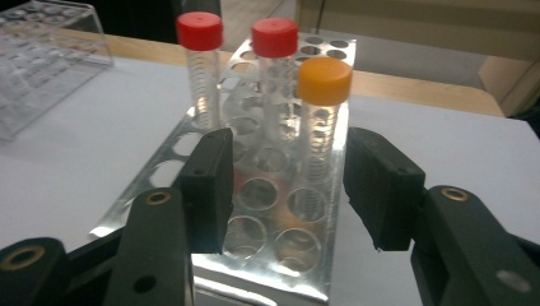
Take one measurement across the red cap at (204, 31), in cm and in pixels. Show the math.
Physical span ~ 2.1 cm
Edges: (177, 31), (222, 31)
Span in pixels = 222 - 177 = 45 px
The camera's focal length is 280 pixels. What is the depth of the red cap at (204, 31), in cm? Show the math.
Depth = focal length * physical span / span in pixels = 280 * 2.1 / 45 = 13.1 cm
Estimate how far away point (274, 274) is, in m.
0.107
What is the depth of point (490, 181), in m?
0.243
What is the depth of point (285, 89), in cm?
13.8
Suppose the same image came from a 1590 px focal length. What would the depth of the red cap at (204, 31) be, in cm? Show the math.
Depth = focal length * physical span / span in pixels = 1590 * 2.1 / 45 = 74.2 cm
